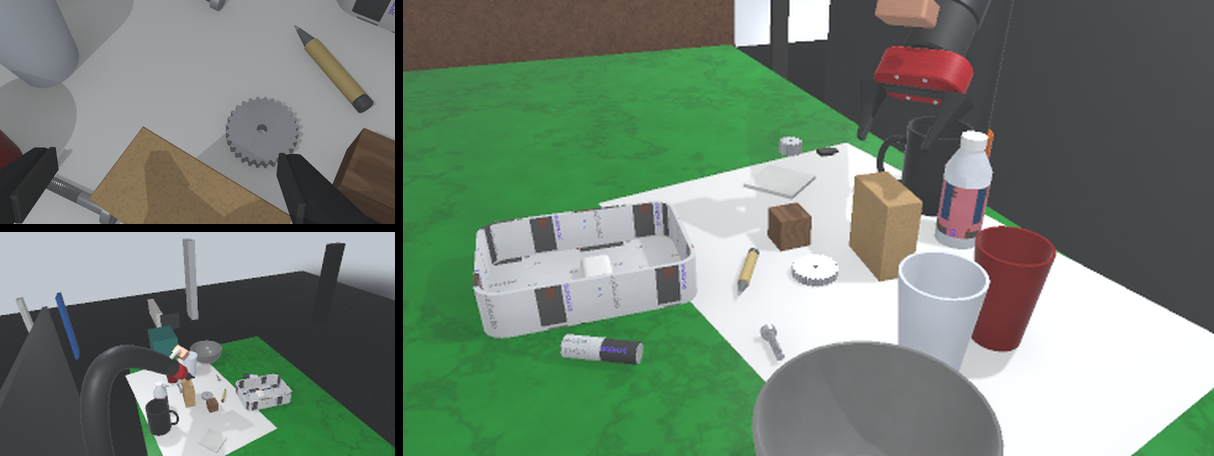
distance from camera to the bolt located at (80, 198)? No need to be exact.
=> 26 cm
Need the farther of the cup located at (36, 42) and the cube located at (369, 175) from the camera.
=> the cup
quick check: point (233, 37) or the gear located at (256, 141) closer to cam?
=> the gear located at (256, 141)
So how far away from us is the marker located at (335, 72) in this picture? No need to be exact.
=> 28 cm
